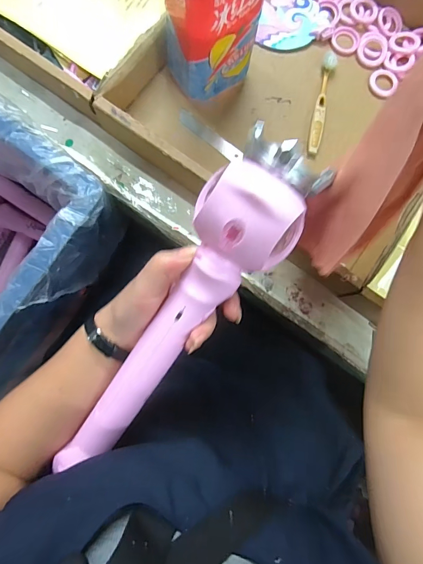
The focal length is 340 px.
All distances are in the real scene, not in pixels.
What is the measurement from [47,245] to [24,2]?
0.883ft

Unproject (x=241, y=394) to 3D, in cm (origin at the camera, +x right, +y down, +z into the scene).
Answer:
(3.9, 14.8, 45.0)

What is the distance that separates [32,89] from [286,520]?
52.4cm

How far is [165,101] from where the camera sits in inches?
16.72

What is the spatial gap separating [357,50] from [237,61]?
0.18 metres

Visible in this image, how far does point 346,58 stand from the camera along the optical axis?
44.9 centimetres

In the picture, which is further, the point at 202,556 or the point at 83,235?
the point at 83,235

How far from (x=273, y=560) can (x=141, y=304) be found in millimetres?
201

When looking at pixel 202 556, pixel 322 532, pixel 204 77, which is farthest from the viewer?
pixel 204 77

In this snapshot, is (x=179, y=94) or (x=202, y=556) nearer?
(x=202, y=556)

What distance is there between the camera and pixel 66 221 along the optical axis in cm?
37.4

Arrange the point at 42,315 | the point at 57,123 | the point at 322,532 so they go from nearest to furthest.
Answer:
1. the point at 322,532
2. the point at 57,123
3. the point at 42,315

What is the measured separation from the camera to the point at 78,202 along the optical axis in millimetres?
377

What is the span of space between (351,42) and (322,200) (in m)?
0.30

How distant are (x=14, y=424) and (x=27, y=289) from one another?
0.439 ft

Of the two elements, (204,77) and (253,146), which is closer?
(253,146)

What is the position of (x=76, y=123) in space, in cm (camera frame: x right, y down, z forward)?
(-16.4, -19.2, 41.5)

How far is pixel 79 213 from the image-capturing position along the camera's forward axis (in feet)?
1.24

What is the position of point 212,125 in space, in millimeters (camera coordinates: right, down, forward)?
(1, -192, 420)

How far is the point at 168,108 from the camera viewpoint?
423 mm

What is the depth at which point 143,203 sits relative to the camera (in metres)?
0.41

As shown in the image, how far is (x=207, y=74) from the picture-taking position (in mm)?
370

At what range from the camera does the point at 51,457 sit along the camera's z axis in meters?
0.33
